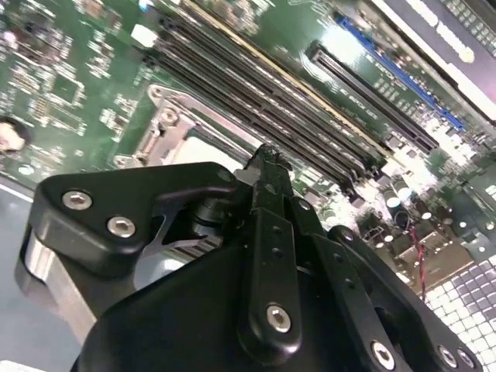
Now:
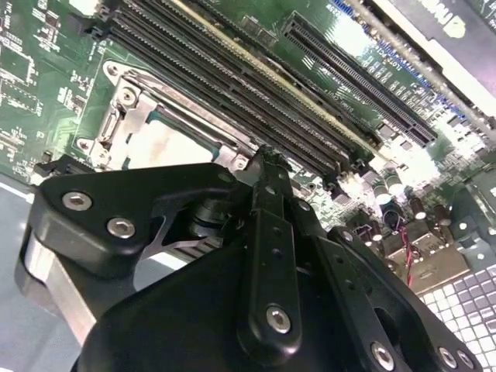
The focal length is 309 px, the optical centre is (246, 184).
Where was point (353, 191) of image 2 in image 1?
[369, 195]
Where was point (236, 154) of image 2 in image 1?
hidden
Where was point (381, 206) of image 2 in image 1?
[391, 209]
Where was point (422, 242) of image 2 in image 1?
[429, 240]
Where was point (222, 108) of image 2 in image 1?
[254, 125]
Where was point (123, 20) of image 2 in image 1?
[172, 50]
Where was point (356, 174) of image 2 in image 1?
[371, 180]
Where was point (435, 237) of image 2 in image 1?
[440, 235]
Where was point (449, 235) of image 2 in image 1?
[452, 233]
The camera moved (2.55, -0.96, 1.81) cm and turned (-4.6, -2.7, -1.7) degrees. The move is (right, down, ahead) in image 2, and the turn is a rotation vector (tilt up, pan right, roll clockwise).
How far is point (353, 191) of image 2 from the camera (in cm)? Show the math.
Match in image 1: (369, 195)
Lens distortion: small
Without the rotation = (369, 195) rotated by (4.6, 2.7, 1.7) degrees = (386, 174)
Disparity in x = 386 - 353 = 33 px
Pixels from centre = 386 - 246 = 140 px
Depth = (focal length * move right - pixels from centre * move ahead) / disparity = (309 * 2.55 - 140 * 1.81) / 33 = (787.95 - 253.4) / 33 = 534.55 / 33 = 16.2 cm
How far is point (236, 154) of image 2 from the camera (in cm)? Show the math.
Match in image 1: hidden, so can't triangulate
Estimated depth ≈ 17.2 cm
